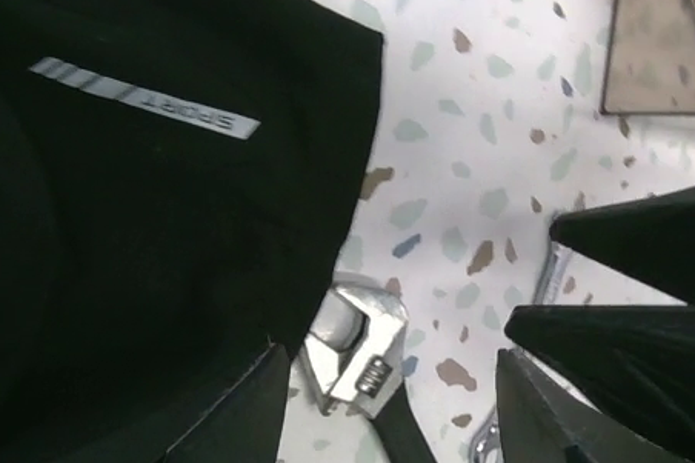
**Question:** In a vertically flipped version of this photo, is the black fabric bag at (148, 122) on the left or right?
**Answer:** left

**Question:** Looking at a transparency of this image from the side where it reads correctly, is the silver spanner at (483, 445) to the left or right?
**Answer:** right

